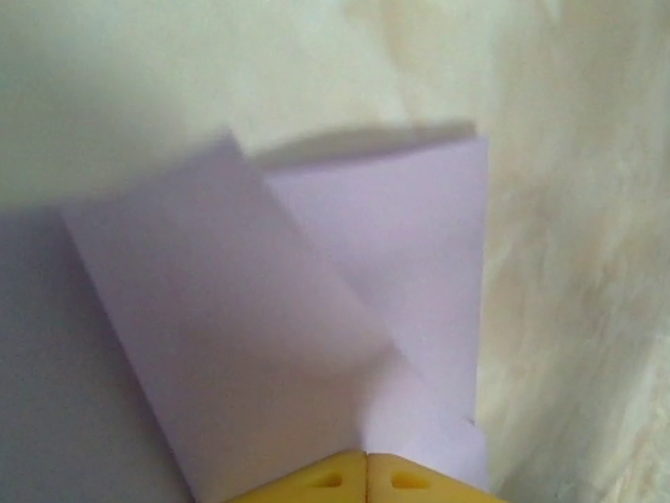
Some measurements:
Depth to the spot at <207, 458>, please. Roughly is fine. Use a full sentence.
Looking through the camera, the spot at <207, 458> is about 0.07 metres away.
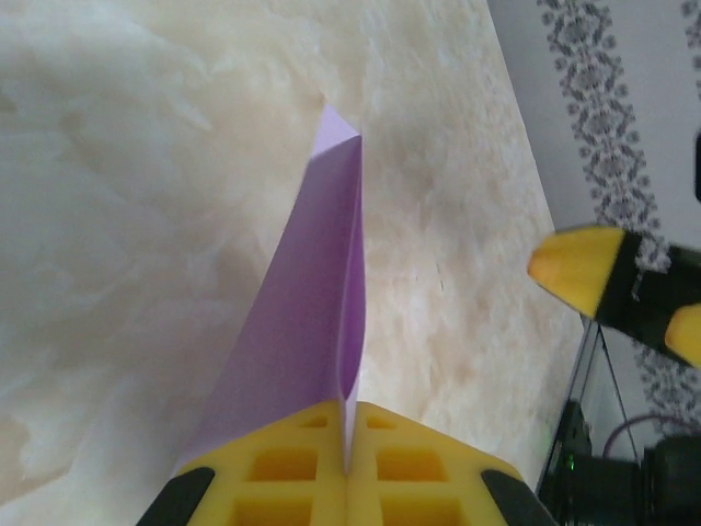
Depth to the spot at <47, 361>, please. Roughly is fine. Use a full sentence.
Looking through the camera, the spot at <47, 361> is about 0.13 metres away.
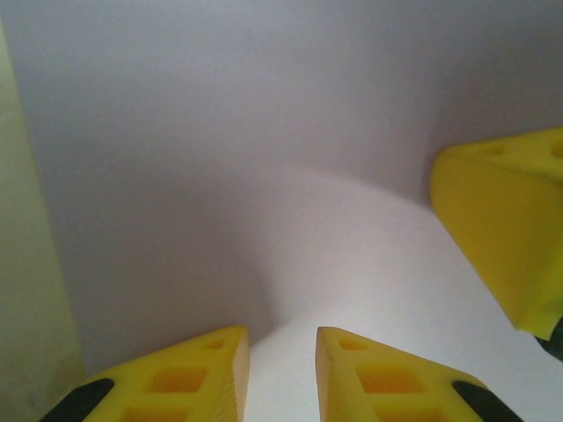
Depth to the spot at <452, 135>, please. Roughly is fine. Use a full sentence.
Looking through the camera, the spot at <452, 135> is about 0.13 metres away.
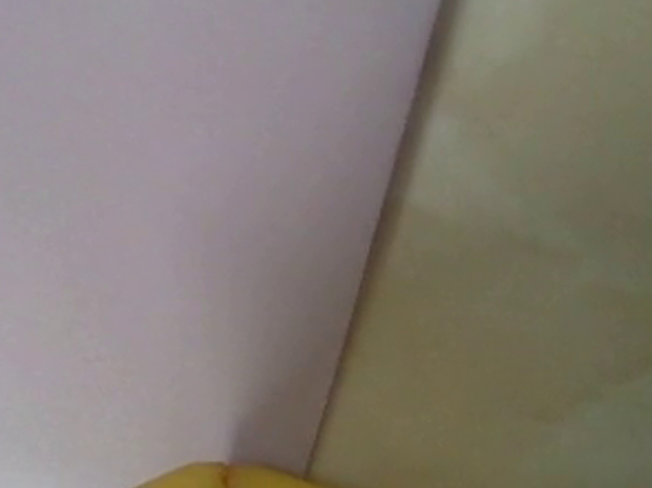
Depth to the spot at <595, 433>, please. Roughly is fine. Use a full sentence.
Looking through the camera, the spot at <595, 433> is about 0.08 metres away.
